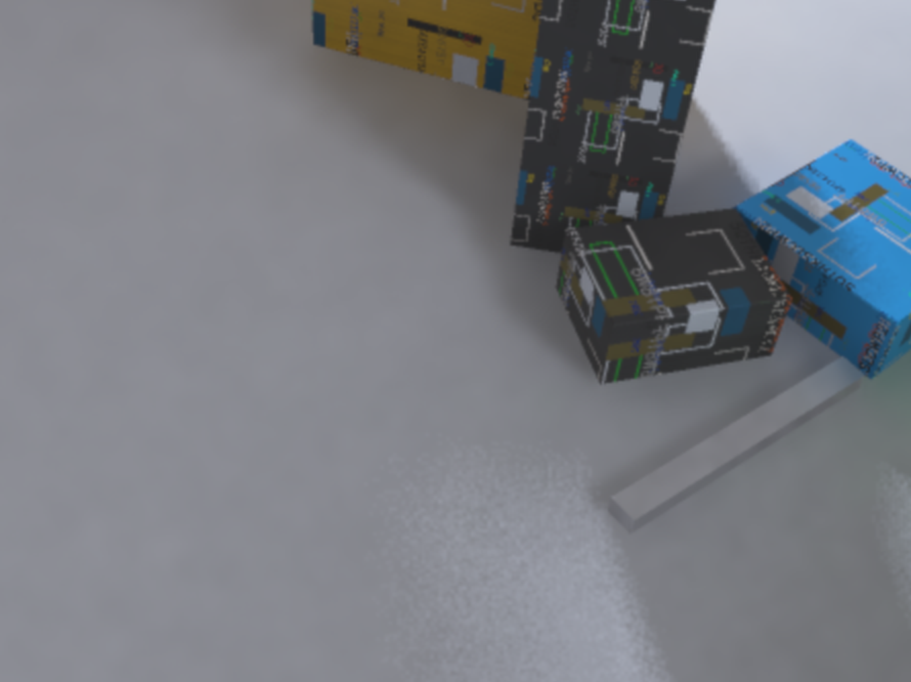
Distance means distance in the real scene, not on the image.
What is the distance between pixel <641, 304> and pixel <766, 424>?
8.1 cm
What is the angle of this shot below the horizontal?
46 degrees
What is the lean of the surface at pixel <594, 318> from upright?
0 degrees
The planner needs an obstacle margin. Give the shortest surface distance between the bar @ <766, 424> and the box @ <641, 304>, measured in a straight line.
2.5 cm
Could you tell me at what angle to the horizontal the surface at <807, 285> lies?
90 degrees
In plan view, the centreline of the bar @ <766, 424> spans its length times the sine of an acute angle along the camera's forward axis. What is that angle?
36 degrees
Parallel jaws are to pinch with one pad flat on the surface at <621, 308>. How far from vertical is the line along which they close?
1 degree
